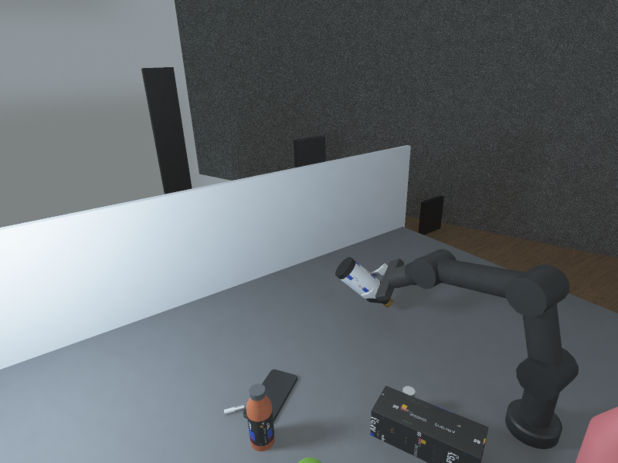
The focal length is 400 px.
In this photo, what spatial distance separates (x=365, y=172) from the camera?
1.539 metres

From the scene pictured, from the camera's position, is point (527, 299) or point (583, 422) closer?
point (527, 299)

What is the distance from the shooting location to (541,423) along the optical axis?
764 mm

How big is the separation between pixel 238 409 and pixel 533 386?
59.3 cm

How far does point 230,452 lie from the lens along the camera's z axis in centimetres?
77.9

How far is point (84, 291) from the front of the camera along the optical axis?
107.1 cm

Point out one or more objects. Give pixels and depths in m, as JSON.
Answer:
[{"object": "bottle", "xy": [259, 419], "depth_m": 0.745}, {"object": "box", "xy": [426, 429], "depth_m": 0.734}]

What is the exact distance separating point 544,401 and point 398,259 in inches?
17.92

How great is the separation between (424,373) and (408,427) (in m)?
0.237

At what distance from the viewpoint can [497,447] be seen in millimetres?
772

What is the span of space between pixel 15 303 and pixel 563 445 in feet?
4.151

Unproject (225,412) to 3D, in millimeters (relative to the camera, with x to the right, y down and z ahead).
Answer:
(-180, 392, 858)

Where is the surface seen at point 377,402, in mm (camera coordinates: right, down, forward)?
(137, 343, 794)

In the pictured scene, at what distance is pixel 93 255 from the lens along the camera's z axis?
1.055m

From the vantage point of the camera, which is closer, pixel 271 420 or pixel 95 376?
pixel 271 420

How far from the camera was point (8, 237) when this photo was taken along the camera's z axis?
3.058 feet

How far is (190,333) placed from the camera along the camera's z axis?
3.683 feet

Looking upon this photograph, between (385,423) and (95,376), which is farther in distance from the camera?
(95,376)
